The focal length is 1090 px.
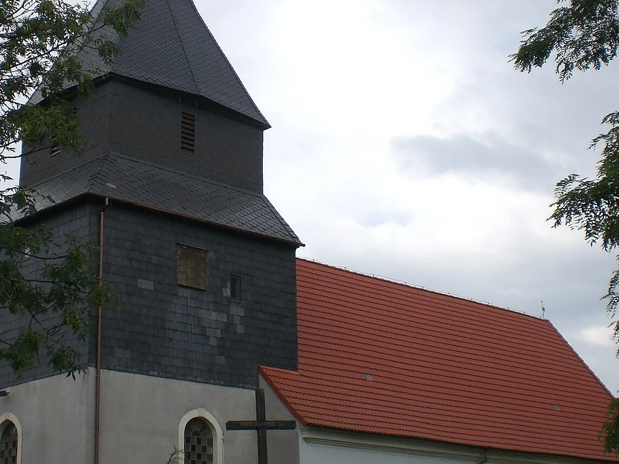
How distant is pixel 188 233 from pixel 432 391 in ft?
26.5

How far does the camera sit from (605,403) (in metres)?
32.5

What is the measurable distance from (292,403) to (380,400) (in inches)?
127

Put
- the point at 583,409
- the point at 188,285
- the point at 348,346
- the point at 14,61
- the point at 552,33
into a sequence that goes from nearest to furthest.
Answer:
the point at 14,61, the point at 552,33, the point at 188,285, the point at 348,346, the point at 583,409

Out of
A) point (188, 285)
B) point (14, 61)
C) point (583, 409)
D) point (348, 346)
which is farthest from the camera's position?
point (583, 409)

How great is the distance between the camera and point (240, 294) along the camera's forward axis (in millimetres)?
23216

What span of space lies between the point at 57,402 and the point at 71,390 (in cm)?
52

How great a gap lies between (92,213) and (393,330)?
1004cm

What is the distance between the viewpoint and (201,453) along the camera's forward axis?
2171 centimetres

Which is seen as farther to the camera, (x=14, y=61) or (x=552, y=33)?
(x=552, y=33)

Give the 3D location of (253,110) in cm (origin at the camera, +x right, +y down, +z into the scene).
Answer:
(-129, -278, 2519)

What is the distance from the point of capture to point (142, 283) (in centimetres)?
2127

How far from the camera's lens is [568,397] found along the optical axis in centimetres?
3142

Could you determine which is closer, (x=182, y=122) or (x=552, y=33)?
(x=552, y=33)

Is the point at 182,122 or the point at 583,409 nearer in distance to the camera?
the point at 182,122

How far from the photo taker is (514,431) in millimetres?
27515

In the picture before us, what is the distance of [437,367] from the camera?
28.1 m

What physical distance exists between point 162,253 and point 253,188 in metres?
3.85

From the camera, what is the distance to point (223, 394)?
22263 mm

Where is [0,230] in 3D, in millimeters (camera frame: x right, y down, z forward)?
(-3454, -14, 12077)

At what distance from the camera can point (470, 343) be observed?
100 feet

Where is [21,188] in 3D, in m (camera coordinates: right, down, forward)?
(-3.52, -0.53, 13.23)

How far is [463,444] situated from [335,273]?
19.0 ft
